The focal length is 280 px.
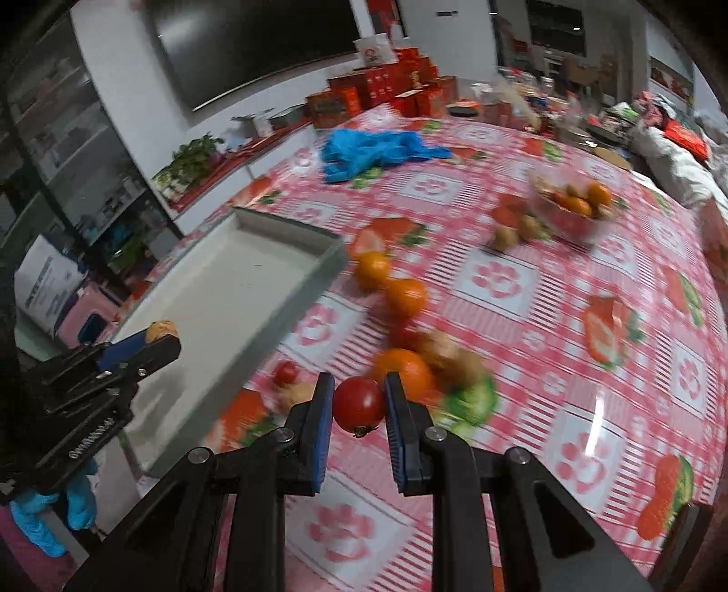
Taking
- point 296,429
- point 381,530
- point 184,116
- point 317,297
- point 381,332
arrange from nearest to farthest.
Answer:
1. point 296,429
2. point 381,530
3. point 381,332
4. point 317,297
5. point 184,116

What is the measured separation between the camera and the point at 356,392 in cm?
10.4

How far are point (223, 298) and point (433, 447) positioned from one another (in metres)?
0.291

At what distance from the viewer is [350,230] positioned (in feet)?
1.047

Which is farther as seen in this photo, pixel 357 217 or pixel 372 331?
pixel 357 217

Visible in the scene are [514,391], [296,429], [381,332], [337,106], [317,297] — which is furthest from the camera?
[337,106]

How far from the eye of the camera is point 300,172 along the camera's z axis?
0.436 m

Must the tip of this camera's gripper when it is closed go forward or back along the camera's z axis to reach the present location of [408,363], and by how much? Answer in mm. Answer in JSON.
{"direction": "forward", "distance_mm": 46}

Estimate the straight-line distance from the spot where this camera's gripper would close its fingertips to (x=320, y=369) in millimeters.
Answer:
98

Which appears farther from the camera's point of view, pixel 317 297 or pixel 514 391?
pixel 317 297

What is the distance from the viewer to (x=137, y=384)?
122mm

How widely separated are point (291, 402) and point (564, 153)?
58.2cm

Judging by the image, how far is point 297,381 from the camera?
21.8cm

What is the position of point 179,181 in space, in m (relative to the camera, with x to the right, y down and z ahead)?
(-1.063, -0.776, 1.303)

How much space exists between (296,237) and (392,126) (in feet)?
1.333

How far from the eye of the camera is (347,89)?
134.9 centimetres

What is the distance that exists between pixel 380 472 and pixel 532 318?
0.564 feet

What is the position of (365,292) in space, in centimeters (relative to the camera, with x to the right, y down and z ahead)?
(0.8, -1.7, 25.8)

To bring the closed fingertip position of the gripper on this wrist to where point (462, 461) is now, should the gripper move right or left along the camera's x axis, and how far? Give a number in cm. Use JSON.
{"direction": "right", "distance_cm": 2.6}

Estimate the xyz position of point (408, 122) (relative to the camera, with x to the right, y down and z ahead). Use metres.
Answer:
(0.116, -0.422, 0.516)

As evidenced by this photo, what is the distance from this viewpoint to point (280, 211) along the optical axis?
0.384 m

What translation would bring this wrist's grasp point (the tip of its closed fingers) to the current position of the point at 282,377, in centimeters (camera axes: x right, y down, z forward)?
(-5.9, 1.5, 8.0)

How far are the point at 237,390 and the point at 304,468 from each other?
0.176 meters

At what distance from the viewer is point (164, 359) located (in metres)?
0.149

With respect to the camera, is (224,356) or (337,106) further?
(337,106)

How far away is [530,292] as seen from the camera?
21.7 cm

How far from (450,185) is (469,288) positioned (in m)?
0.185
